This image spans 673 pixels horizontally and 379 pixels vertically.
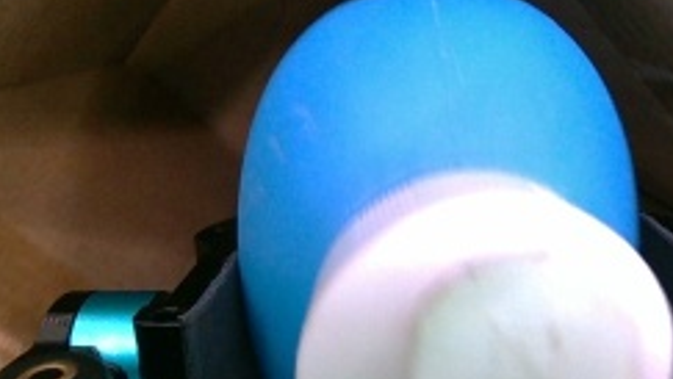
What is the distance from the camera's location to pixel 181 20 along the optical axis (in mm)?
228

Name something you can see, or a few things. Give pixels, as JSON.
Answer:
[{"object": "white cap", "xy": [486, 355]}]

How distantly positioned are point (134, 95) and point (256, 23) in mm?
51

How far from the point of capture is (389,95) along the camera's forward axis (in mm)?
79

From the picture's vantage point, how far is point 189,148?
0.692 ft

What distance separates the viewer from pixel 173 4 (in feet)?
0.741

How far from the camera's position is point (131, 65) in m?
0.230

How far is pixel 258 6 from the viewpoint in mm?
226

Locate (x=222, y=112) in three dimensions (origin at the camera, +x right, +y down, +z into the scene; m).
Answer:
(-0.042, -0.029, 0.236)

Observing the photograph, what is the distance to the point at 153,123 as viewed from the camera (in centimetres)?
20.6

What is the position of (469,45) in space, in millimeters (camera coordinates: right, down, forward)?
(18, -19, 82)

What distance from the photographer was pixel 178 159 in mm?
199
